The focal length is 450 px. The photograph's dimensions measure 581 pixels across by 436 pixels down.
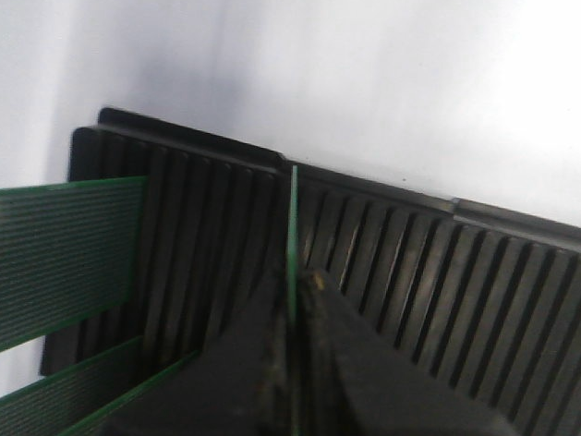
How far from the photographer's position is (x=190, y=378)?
0.070m

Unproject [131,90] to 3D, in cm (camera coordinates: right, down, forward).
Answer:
(-8.1, -6.5, 22.9)

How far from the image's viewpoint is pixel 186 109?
22.8cm

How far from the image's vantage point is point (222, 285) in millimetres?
206

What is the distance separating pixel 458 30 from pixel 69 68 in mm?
193

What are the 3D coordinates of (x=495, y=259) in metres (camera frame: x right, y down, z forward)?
(0.085, 0.017, 0.189)

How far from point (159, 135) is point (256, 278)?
0.084 meters

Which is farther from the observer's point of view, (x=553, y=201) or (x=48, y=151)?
(x=48, y=151)

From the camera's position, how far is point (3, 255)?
149 mm

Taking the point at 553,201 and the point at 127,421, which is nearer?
the point at 127,421

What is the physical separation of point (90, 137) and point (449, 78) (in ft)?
0.544

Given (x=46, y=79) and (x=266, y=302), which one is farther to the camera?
(x=46, y=79)

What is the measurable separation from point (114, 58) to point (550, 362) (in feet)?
0.809

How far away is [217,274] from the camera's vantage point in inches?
8.16

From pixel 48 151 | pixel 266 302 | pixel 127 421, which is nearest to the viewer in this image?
pixel 127 421

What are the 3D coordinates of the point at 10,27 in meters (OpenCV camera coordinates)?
(-0.144, -0.098, 0.231)

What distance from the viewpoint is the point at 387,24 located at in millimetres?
212

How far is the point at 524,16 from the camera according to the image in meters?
0.204

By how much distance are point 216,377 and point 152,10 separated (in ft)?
0.677

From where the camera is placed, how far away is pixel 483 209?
21.6 centimetres

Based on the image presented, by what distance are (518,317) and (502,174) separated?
67 millimetres

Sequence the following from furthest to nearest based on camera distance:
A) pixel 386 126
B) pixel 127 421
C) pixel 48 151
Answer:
pixel 48 151 > pixel 386 126 > pixel 127 421

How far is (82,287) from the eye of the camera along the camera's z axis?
18.4 centimetres
